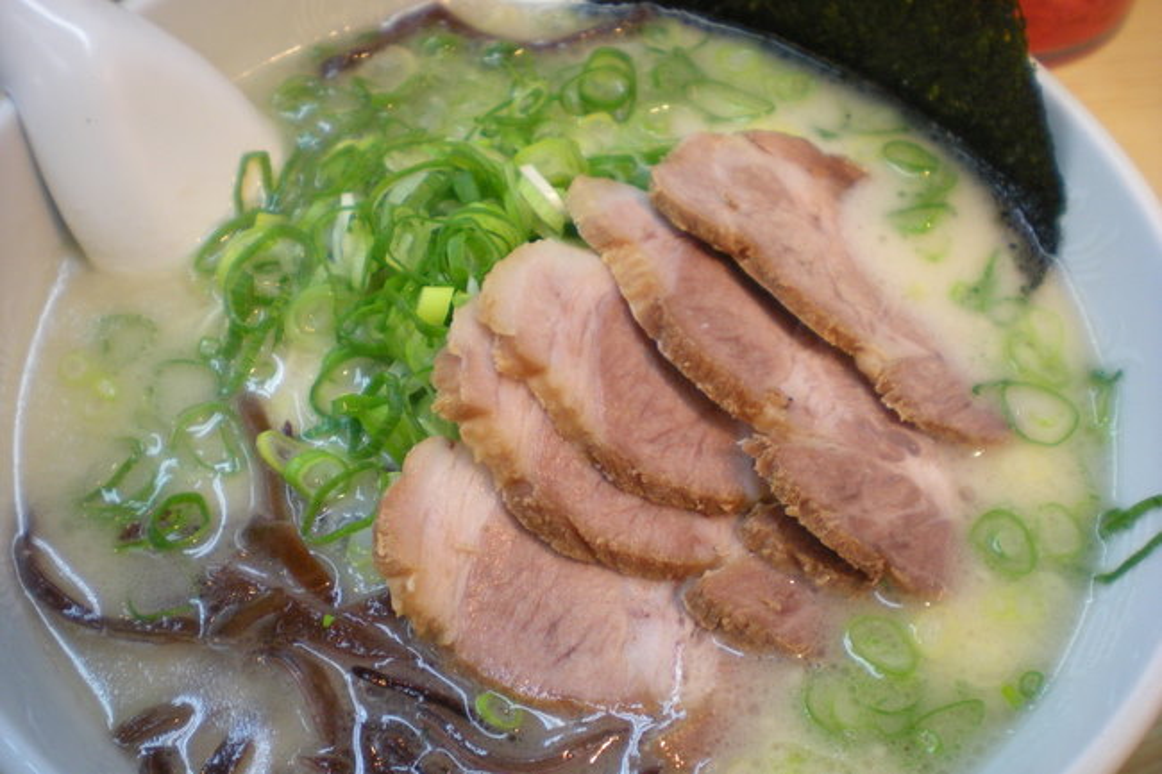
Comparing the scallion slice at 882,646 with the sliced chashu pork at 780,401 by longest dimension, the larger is the sliced chashu pork.
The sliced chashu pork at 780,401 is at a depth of 22cm.
